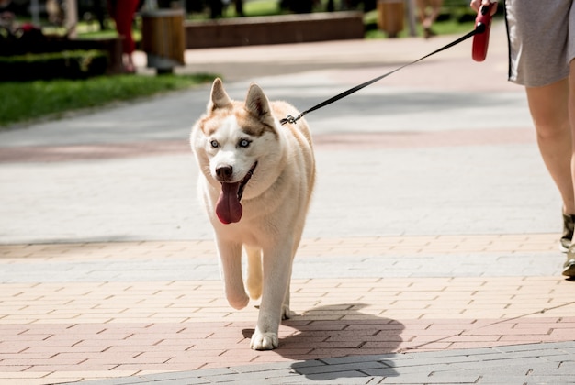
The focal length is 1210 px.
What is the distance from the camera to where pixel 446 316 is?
5703mm

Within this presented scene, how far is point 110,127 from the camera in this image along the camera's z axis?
49.8 ft

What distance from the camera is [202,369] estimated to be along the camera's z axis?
194 inches

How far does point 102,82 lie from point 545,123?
1478 centimetres

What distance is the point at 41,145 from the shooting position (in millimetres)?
13516

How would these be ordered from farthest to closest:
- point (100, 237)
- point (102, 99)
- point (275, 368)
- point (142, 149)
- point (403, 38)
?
point (403, 38) > point (102, 99) > point (142, 149) > point (100, 237) > point (275, 368)

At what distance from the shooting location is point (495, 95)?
16.7 meters

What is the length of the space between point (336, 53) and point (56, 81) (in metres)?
9.19

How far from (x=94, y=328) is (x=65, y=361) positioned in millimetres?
603

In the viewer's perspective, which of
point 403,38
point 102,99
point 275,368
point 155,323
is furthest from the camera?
point 403,38

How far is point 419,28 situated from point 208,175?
1338 inches

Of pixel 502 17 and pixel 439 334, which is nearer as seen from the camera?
pixel 439 334

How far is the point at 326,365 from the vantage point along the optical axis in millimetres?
4945

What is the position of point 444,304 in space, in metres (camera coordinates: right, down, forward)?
(0.77, 0.55, 5.95)

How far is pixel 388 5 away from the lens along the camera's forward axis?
1384 inches

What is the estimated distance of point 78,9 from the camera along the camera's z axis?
2510 inches

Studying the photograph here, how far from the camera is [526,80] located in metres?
6.55

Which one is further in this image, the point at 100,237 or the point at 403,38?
the point at 403,38

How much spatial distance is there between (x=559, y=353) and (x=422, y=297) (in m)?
1.34

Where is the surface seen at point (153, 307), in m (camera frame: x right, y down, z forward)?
(-0.68, 0.59, 6.18)

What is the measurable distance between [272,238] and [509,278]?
1682 millimetres

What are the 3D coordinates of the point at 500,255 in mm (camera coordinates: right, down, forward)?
(1244, 368, 7074)
